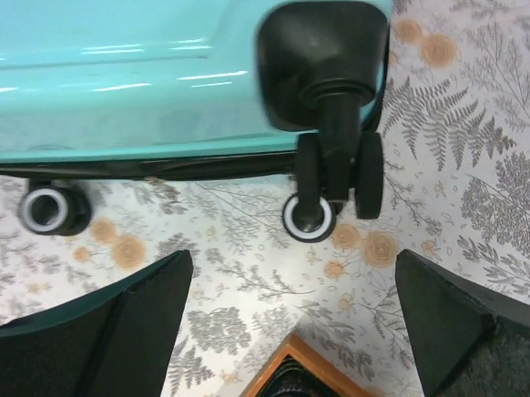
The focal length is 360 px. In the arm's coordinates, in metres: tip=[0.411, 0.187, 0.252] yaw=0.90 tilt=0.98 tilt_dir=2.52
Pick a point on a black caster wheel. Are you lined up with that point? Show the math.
Black caster wheel: pixel (303, 229)
Spot straight below the gripper: (311, 254)
Offset right in the image ≈ -0.006 m
Offset up in the image ≈ 0.024 m
Image right, in the arm's axes = (cos(yaw), sin(yaw)) = (cos(0.90), sin(0.90)) = (0.622, 0.783)
Image up, in the arm's axes = (-sin(yaw), cos(yaw)) = (-0.783, 0.622)
Move = offset right * image right + offset up * image up = -0.006 * (0.622, 0.783) + 0.024 * (-0.783, 0.622) = (-0.023, 0.010) m
New position = tip + move = (0.411, 0.187) + (-0.023, 0.010) = (0.388, 0.197) m
Distance to move = sqrt((-0.023)^2 + 0.010^2) = 0.025 m
Lined up (within 0.02 m)? 0.025 >= 0.02, so no
